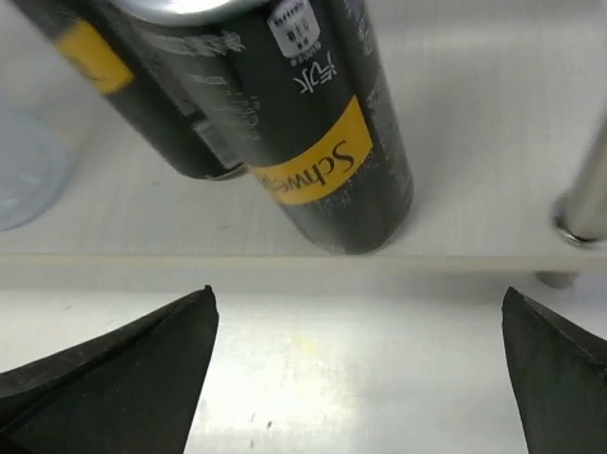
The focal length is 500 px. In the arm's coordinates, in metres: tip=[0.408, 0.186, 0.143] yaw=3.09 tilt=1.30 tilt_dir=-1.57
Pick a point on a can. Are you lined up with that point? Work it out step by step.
Can: pixel (260, 25)
Where the gripper would land if lowered straight down: (404, 375)
Error right in the image ≈ -0.008 m
Error up in the image ≈ 0.041 m
Image right, in the arm's axes = (cos(yaw), sin(yaw)) = (cos(3.09), sin(3.09)) = (-0.999, 0.052)
Image up, in the arm's axes = (-sin(yaw), cos(yaw)) = (-0.052, -0.999)
Move = error right × image right + error up × image up = -0.008 × (-0.999, 0.052) + 0.041 × (-0.052, -0.999) = (0.006, -0.041) m
New position = tip + move = (0.408, 0.186) + (0.006, -0.041) = (0.414, 0.145) m
Distance to move = √(0.006² + (-0.041)²) = 0.041 m
Lined up (within 0.02 m)? 0.041 ≥ 0.02, so no
